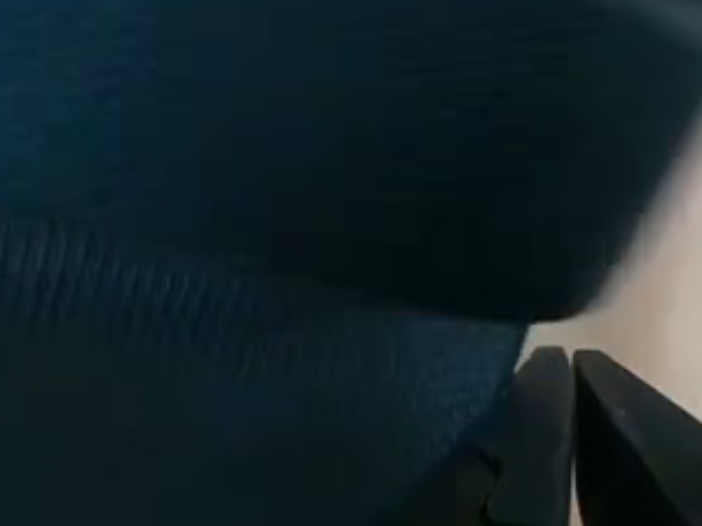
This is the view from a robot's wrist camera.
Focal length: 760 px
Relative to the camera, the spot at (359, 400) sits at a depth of 107 millimeters.
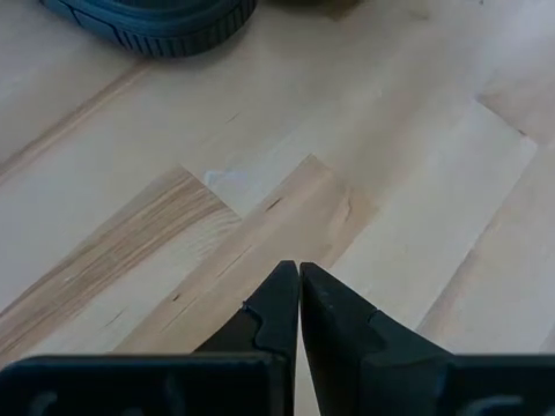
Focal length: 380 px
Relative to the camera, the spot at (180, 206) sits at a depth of 168 millimeters.
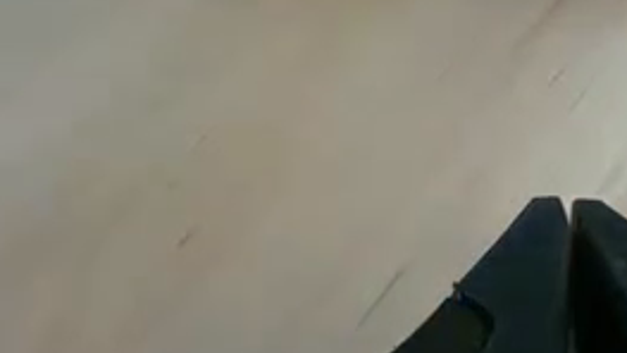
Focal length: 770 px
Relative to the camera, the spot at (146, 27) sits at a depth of 136 millimeters.
